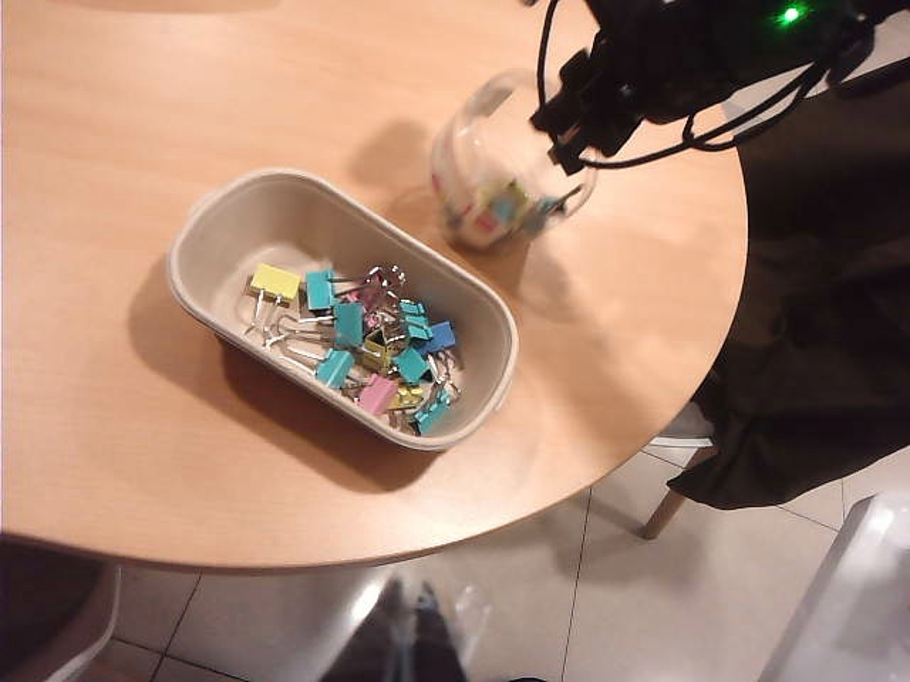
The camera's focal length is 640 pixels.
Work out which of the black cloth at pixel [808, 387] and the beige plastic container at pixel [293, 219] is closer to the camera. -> the beige plastic container
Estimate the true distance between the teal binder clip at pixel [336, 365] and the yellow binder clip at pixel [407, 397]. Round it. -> 4 centimeters
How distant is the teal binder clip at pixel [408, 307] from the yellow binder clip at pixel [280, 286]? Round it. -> 8 centimeters
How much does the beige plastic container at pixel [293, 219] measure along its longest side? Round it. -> 19 centimeters
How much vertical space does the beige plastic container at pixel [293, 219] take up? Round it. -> 5 centimeters
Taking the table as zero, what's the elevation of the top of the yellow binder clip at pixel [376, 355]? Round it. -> 2 centimeters
